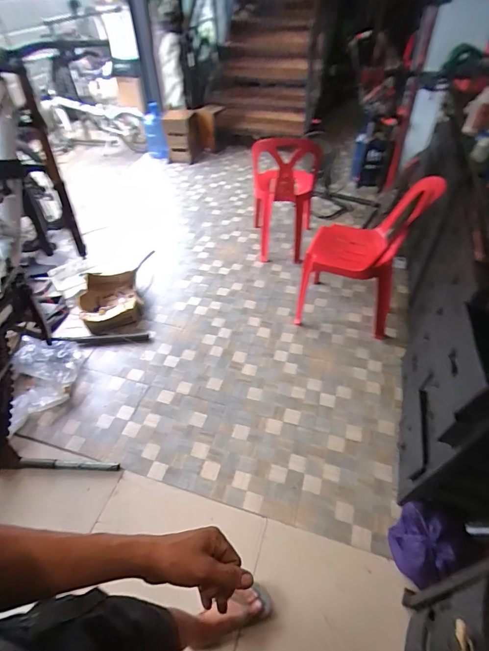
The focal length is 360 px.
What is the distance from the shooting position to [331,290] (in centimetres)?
217.8

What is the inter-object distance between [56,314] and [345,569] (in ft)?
6.09

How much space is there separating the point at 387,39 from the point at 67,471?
8.529ft

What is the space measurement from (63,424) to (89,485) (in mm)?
321

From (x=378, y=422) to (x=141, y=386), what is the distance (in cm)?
110.4

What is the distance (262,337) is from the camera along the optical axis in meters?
1.90

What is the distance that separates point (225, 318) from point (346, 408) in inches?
31.94

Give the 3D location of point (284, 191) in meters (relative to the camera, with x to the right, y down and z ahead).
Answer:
(0.256, -0.850, 2.256)

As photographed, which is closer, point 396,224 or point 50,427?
point 50,427

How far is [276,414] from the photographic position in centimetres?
159.1

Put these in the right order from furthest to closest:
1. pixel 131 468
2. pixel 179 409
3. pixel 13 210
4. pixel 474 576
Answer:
pixel 179 409 > pixel 131 468 > pixel 13 210 > pixel 474 576

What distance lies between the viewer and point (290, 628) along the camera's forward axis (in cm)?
110.3

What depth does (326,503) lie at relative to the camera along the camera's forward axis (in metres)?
1.33

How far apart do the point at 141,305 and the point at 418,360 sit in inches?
58.17

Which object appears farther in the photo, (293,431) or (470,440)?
(293,431)

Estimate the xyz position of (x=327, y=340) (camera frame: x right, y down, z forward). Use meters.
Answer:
(0.445, 0.081, 1.917)

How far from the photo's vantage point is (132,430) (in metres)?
1.57

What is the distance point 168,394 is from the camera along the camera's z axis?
5.513ft

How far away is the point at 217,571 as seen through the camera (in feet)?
1.39

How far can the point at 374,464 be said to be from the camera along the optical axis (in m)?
1.43

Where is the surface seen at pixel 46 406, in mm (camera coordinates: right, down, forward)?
(-902, 370, 1623)

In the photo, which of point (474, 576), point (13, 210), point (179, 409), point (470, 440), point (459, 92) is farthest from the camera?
point (459, 92)

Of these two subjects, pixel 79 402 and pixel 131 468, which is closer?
pixel 131 468
